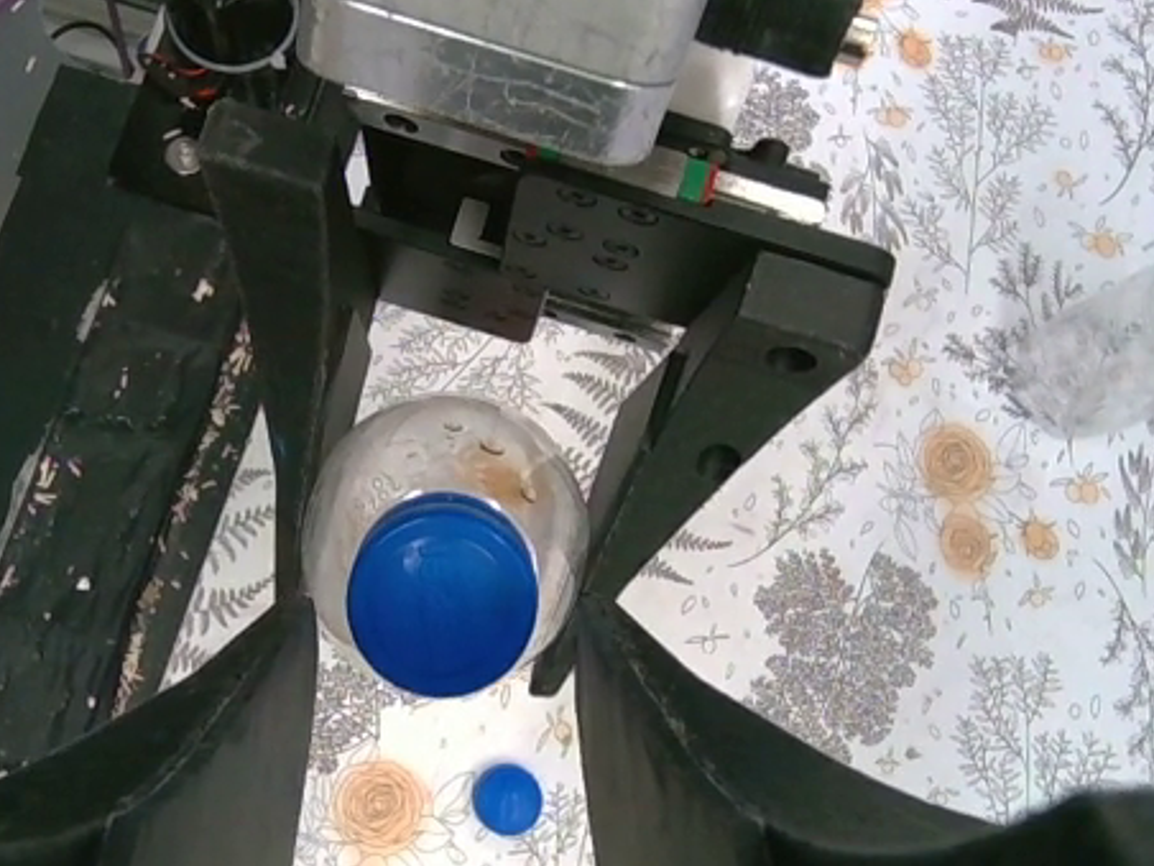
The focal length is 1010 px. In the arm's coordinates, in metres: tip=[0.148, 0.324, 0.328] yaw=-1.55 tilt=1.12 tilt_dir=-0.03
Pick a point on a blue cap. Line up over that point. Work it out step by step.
Blue cap: at (440, 591)
Spot straight below the gripper: (444, 620)
Offset right in the image ~ 0.000 m
Offset up in the image ~ 0.004 m
Image right, in the arm's axes = (cos(yaw), sin(yaw)) = (cos(-1.55), sin(-1.55)) = (0.021, -1.000)
Image up, in the arm's axes = (-sin(yaw), cos(yaw)) = (1.000, 0.021)
Move = offset right * image right + offset up * image up = 0.000 * (0.021, -1.000) + 0.004 * (1.000, 0.021) = (0.004, 0.000) m
New position = tip + move = (0.148, 0.324) + (0.004, 0.000) = (0.152, 0.324) m
Distance to move = sqrt(0.004**2 + 0.000**2) = 0.004 m
Lined up before moving (within 0.02 m)? 0.004 < 0.02, so yes
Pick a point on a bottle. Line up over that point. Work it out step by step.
Bottle: at (445, 530)
Spot straight below the gripper: (444, 620)
Offset right in the image ~ 0.000 m
Offset up in the image ~ 0.013 m
Image right, in the arm's axes = (cos(yaw), sin(yaw)) = (cos(-1.55), sin(-1.55)) = (0.021, -1.000)
Image up, in the arm's axes = (-sin(yaw), cos(yaw)) = (1.000, 0.021)
Move = offset right * image right + offset up * image up = 0.000 * (0.021, -1.000) + 0.013 * (1.000, 0.021) = (0.013, 0.000) m
New position = tip + move = (0.148, 0.324) + (0.013, 0.000) = (0.161, 0.324) m
Distance to move = sqrt(0.013**2 + 0.000**2) = 0.013 m
Lined up before moving (within 0.02 m)? 0.013 < 0.02, so yes
